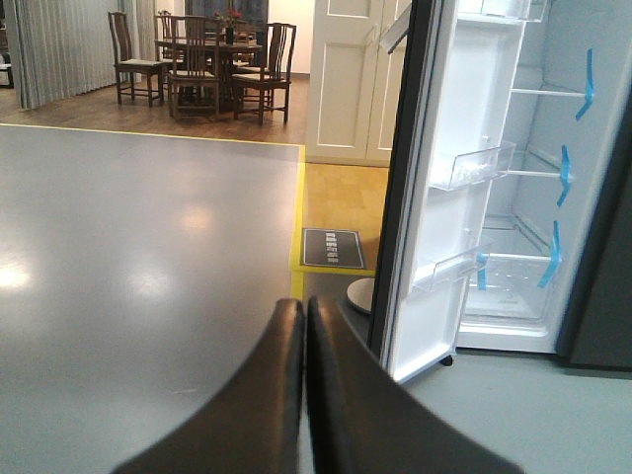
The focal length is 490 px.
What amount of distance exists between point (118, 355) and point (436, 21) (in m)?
1.303

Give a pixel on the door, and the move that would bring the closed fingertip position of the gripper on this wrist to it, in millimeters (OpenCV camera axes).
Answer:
(434, 247), offset (343, 51, 1159)

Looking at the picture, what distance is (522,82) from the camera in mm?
1774

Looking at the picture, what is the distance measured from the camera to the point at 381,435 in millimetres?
65

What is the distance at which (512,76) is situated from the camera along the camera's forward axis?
3.946ft

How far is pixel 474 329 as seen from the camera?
1.635 meters

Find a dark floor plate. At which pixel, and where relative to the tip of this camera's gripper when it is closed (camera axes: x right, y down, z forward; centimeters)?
(334, 248), offset (14.7, 12.4, 224.0)

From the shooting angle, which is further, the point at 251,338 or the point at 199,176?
the point at 199,176

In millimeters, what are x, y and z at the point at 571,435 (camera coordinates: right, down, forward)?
(723, 594, 1329)

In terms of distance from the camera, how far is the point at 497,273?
1.589 m

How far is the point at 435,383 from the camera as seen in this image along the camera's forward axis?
1.497 meters

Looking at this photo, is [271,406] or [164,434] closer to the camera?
[271,406]

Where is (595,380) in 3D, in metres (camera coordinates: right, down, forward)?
(0.925, 0.520, 1.557)

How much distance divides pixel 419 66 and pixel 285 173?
248.6cm

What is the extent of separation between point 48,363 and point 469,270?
1275 millimetres

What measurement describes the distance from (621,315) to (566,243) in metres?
0.263

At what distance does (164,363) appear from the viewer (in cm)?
150.8

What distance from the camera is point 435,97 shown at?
1051mm

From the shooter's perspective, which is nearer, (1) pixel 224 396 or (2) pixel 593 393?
(1) pixel 224 396
